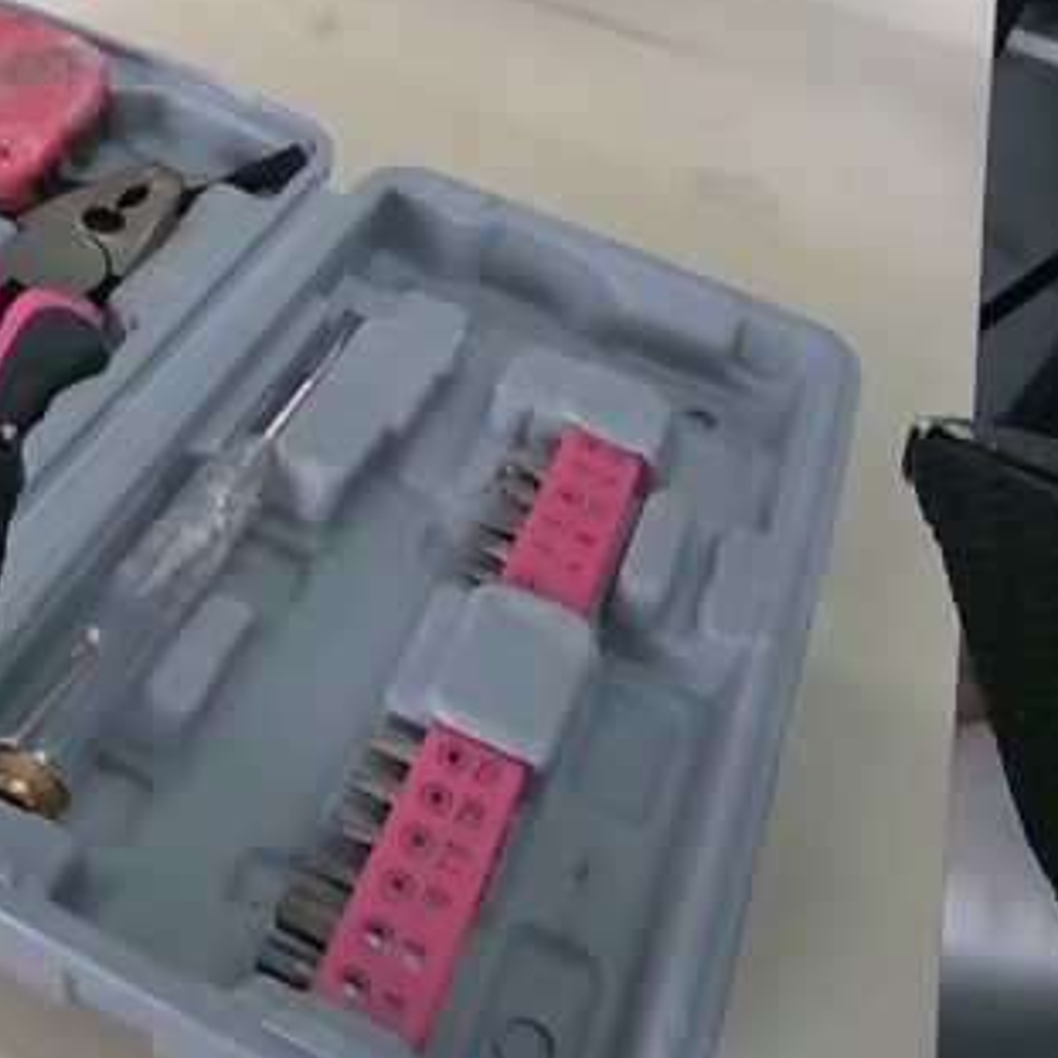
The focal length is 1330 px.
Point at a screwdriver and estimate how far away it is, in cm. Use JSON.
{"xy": [185, 546], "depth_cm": 22.5}
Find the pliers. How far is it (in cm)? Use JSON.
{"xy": [25, 297], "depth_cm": 25.6}
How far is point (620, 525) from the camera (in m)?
0.244
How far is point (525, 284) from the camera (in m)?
0.306
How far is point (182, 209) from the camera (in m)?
0.304
